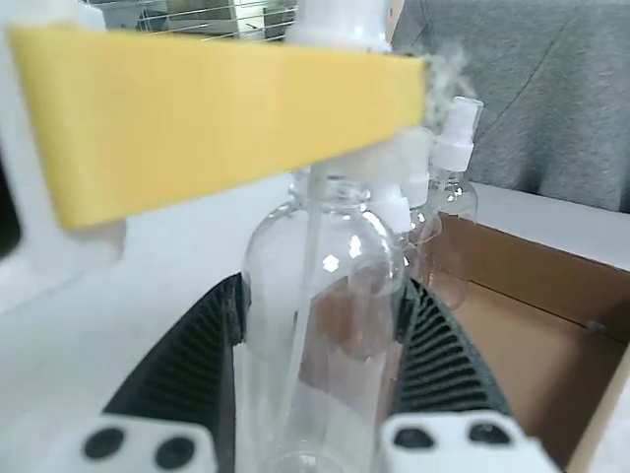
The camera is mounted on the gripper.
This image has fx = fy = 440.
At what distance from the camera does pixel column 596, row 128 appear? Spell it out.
forty-five centimetres
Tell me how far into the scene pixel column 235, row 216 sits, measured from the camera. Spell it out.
fifty-three centimetres
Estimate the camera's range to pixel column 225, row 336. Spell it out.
eleven centimetres
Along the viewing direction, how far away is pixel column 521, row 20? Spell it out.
forty-five centimetres
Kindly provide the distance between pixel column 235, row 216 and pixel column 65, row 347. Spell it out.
twenty-four centimetres
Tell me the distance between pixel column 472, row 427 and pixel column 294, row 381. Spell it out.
six centimetres
